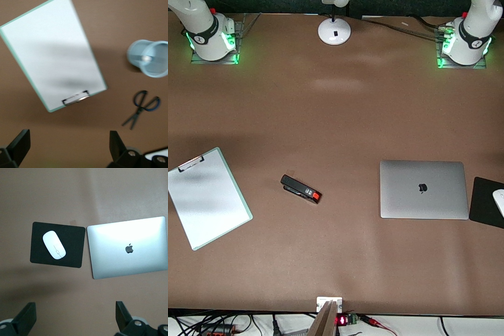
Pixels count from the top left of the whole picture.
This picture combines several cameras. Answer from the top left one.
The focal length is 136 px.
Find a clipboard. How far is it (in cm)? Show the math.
Pixel: (51, 52)
Opposite edges: (21, 68), (87, 40)
Size in pixels = sqrt((87 - 21)^2 + (68 - 40)^2) = 72 px
True size ≈ 22.6 cm
Depth = focal length * true size / size in pixels = 136 * 22.6 / 72 = 42.7 cm
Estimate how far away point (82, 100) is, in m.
0.47
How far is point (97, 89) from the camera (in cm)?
45.8
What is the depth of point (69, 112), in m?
0.49
